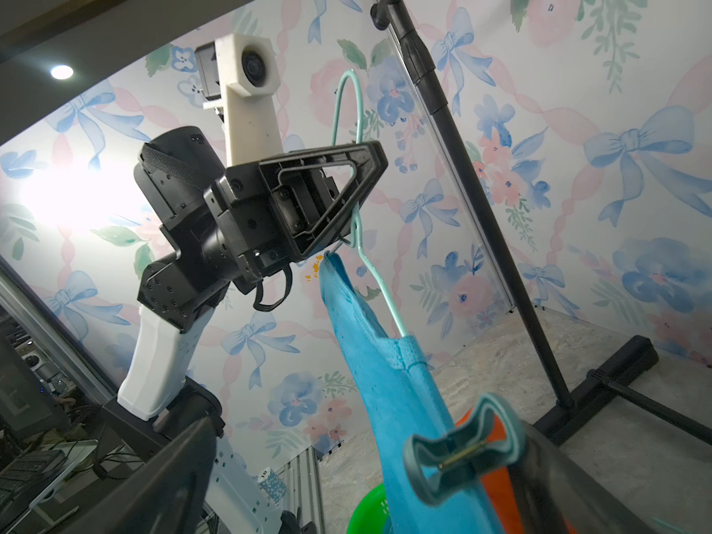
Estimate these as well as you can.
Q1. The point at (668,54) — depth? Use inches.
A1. About 13.7 in

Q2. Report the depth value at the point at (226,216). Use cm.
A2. About 19.1 cm

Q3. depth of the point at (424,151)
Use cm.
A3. About 80.4 cm

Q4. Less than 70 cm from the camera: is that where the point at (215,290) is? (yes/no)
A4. Yes

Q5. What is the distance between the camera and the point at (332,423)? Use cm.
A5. About 85.3 cm

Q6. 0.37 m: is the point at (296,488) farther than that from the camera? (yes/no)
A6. Yes

